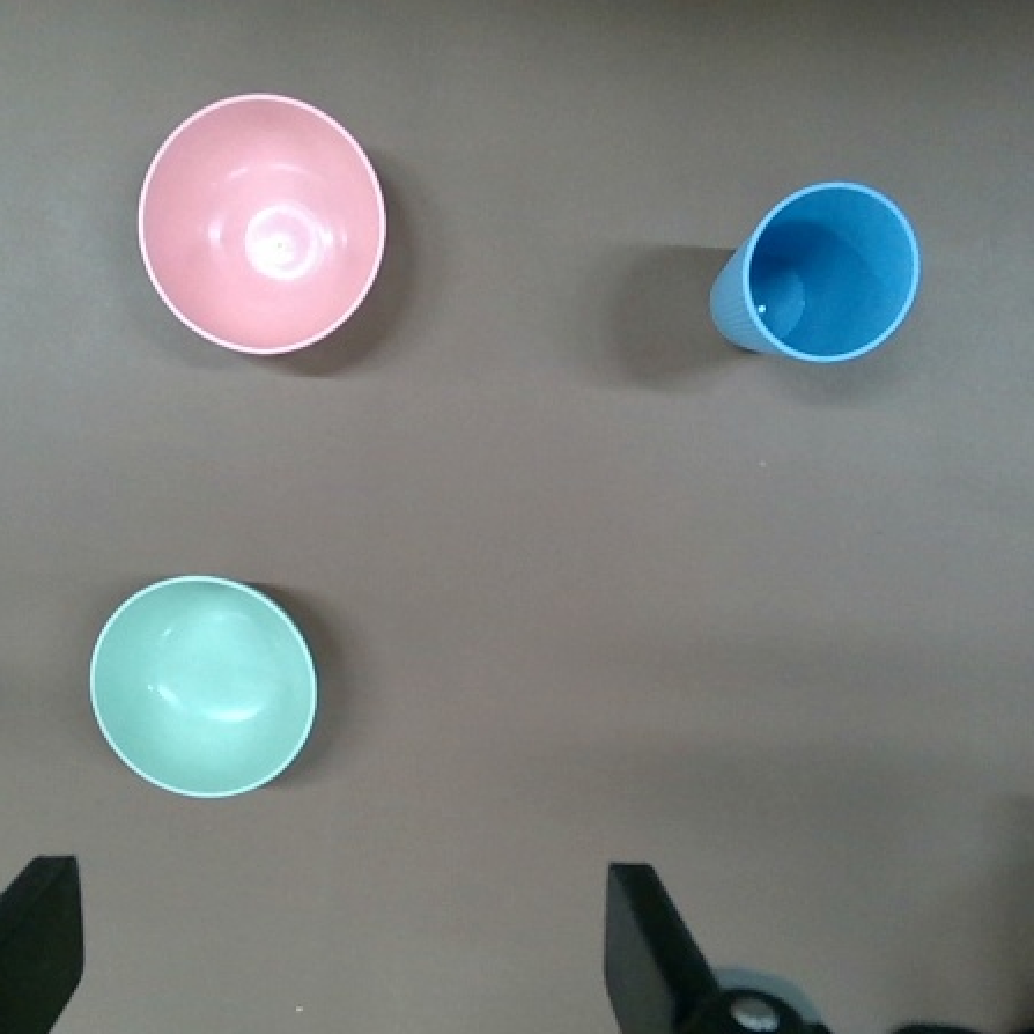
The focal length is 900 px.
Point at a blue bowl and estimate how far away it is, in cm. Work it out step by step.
Pixel: (202, 667)
Edge pixels: (91, 687), (315, 687)
Apparent span = 315 - 91 = 224 px
Physical span ≈ 13.6 cm
Depth = focal length × physical span / apparent span = 900 × 13.6 / 224 = 54.6 cm
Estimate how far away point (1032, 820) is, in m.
0.571
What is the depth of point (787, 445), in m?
0.543
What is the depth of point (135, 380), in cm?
55.7
